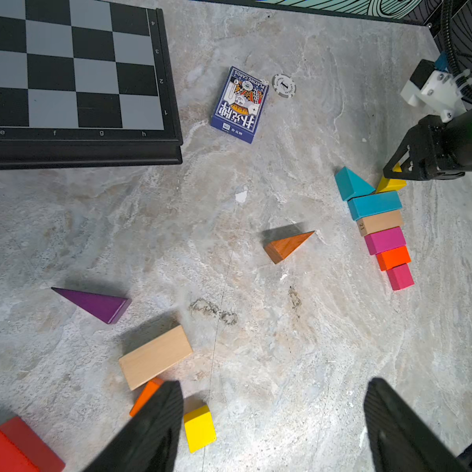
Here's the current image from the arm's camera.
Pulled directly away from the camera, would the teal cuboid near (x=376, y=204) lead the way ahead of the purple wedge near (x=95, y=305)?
yes
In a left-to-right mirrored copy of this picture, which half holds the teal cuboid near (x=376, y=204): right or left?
left
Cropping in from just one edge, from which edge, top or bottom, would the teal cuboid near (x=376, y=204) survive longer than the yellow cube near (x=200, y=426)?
bottom
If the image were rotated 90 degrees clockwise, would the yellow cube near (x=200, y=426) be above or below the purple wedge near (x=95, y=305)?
below
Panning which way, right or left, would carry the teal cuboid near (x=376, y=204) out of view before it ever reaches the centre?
left
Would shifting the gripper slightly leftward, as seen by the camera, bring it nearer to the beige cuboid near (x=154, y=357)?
yes
